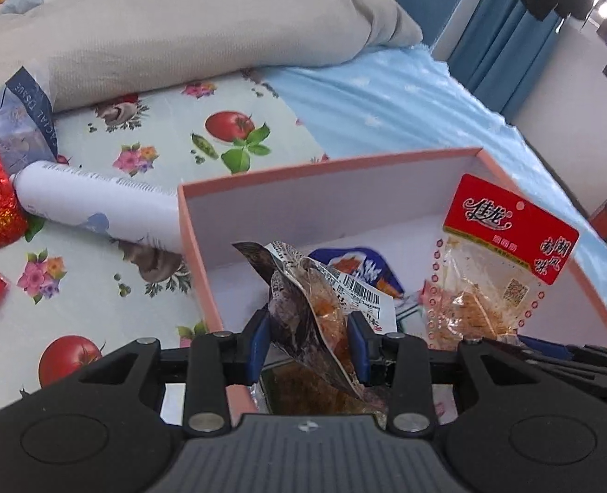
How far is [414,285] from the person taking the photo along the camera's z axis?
362mm

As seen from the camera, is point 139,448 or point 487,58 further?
point 487,58

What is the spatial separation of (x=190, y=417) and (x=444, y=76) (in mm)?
948

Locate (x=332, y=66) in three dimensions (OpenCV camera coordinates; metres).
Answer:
(0.055, -0.353, 0.616)

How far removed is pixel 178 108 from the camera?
1.447ft

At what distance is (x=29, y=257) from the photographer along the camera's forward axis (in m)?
0.27

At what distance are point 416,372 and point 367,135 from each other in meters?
0.46

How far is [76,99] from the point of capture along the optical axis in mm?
381

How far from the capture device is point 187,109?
443 mm

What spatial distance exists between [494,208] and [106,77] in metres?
0.49

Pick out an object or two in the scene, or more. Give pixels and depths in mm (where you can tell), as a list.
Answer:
- flowered cloth (161, 132): 407 mm
- red-topped snack packet (496, 262): 222 mm
- blue-and-white packet (359, 267)
- pink box (325, 167): 274 mm
- white tube (96, 200): 273 mm
- dark crinkled snack packet (311, 314): 137 mm

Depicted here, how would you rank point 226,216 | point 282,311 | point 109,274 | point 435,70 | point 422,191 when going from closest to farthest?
point 282,311, point 226,216, point 109,274, point 422,191, point 435,70

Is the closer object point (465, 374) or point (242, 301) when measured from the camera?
point (465, 374)

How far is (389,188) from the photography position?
0.34 metres

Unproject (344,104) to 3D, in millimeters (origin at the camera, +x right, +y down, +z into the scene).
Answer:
(65, -229, 527)

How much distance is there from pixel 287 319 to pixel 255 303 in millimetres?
171

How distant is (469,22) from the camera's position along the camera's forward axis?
5.754 feet

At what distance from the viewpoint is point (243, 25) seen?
479 mm
